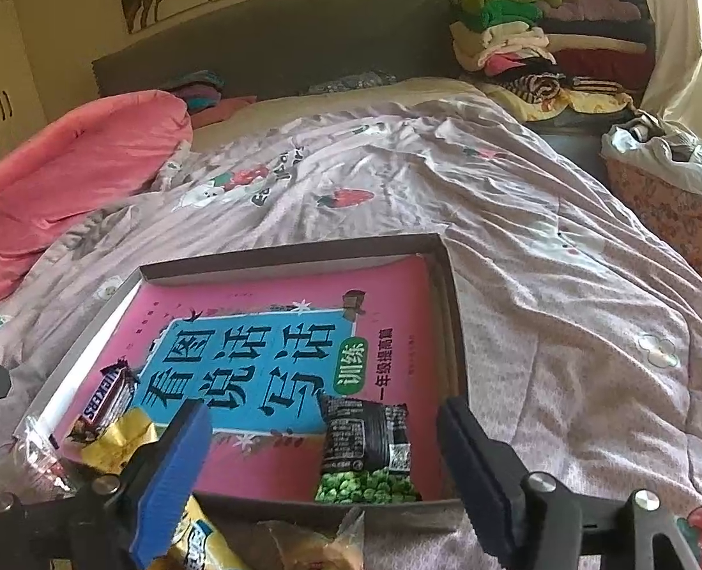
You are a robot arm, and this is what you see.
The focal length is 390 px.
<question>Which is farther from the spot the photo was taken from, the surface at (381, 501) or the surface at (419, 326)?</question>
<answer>Given the surface at (381, 501) and the surface at (419, 326), the farther one from the lens is the surface at (419, 326).</answer>
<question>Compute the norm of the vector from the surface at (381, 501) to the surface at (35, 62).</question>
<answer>The actual distance between the surface at (381, 501) and the surface at (35, 62) is close to 335.1 cm.</answer>
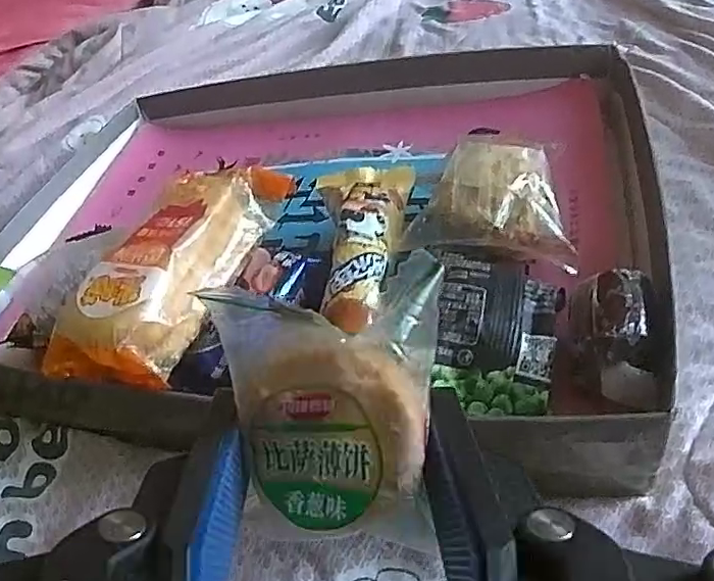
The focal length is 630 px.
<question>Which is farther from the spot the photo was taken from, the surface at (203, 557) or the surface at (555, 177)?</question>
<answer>Given the surface at (203, 557) and the surface at (555, 177), the farther one from the lens is the surface at (555, 177).</answer>
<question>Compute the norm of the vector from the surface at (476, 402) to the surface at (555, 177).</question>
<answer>The actual distance between the surface at (476, 402) and the surface at (555, 177) is close to 12.9 cm.</answer>
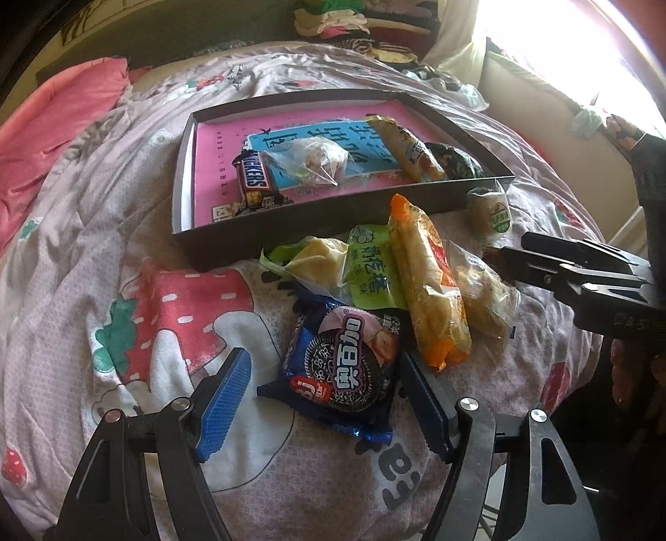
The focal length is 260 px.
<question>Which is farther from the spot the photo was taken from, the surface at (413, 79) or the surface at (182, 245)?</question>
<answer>Given the surface at (413, 79) and the surface at (182, 245), the farther one from the lens is the surface at (413, 79).</answer>
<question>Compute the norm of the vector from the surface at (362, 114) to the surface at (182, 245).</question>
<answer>The actual distance between the surface at (362, 114) and the surface at (182, 245) is close to 28.5 cm.</answer>
